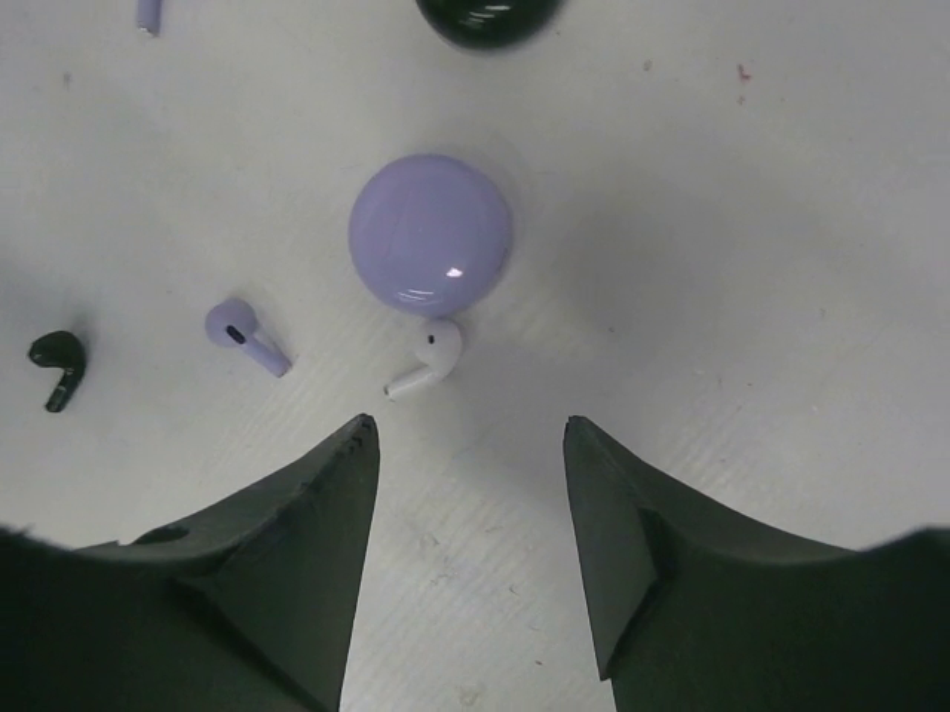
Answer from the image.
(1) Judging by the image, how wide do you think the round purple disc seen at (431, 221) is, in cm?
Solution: Around 4.8 cm, I'd say.
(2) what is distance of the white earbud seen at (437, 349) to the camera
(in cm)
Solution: Approximately 18.4 cm.
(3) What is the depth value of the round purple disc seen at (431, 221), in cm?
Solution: 17.0 cm, roughly.
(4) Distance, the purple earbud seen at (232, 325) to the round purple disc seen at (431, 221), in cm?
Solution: About 7.7 cm apart.
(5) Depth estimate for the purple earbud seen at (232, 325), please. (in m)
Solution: The purple earbud seen at (232, 325) sits about 0.192 m away.
